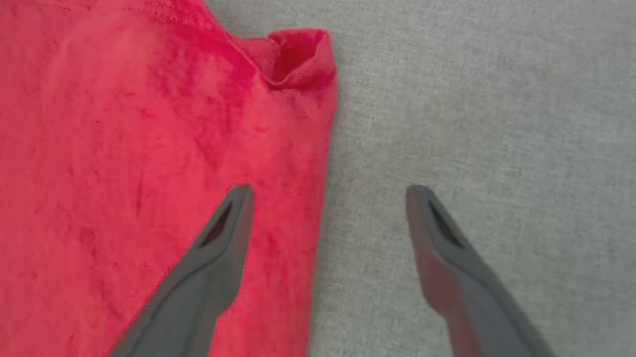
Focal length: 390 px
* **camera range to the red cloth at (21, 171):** 17.6 cm
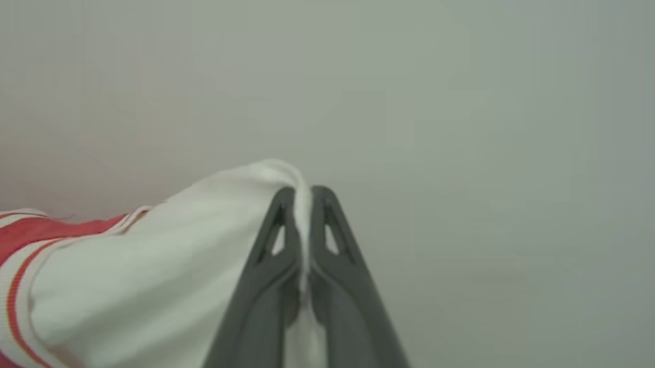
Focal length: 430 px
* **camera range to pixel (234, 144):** 28.3 cm
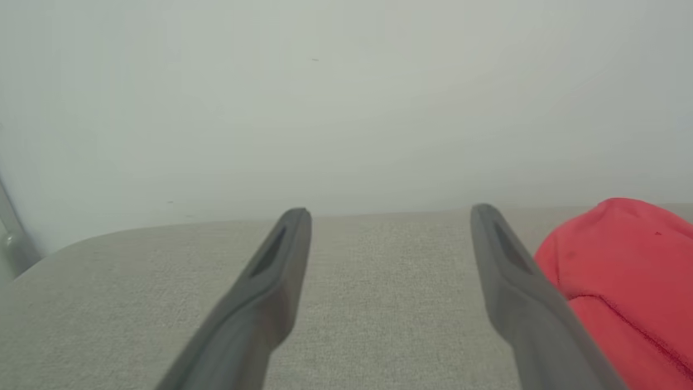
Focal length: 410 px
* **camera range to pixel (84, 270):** 44.4 cm
